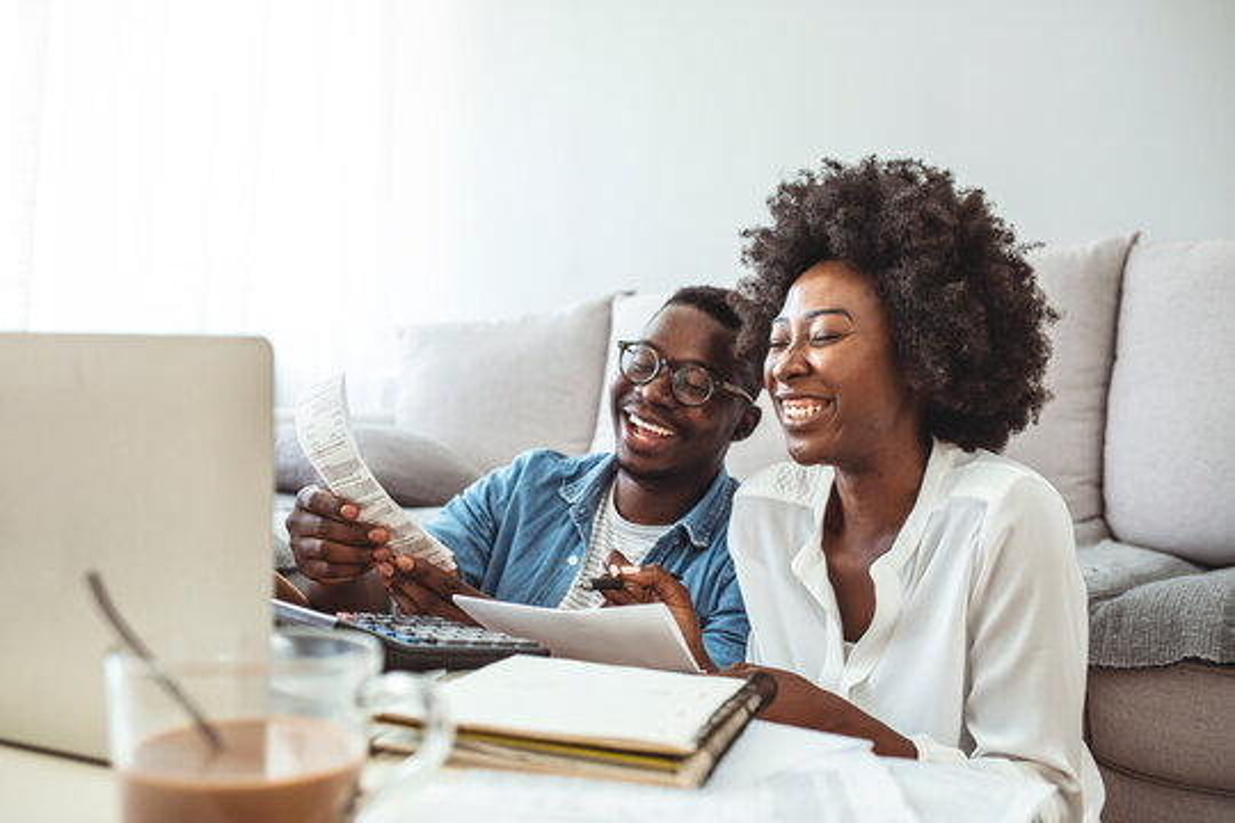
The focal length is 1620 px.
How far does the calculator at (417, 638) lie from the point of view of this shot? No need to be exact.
1.09 metres
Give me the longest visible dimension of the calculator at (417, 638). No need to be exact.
0.18 metres
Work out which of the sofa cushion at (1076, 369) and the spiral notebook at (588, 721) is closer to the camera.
The spiral notebook
